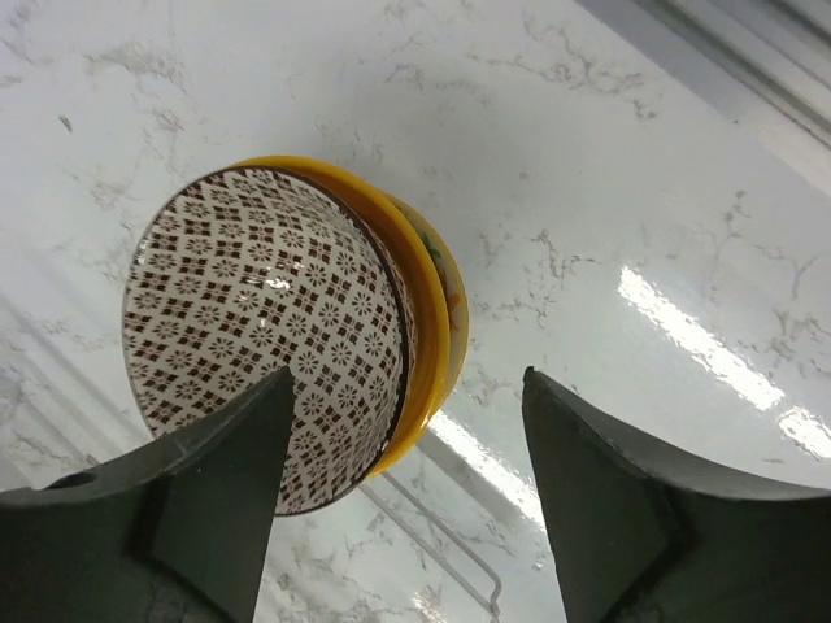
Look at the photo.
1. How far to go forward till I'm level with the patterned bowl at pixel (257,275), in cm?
7.0
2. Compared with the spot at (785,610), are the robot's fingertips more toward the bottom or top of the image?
top
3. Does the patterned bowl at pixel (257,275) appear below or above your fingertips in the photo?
above
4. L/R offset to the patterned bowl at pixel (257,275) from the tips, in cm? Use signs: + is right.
-6.3
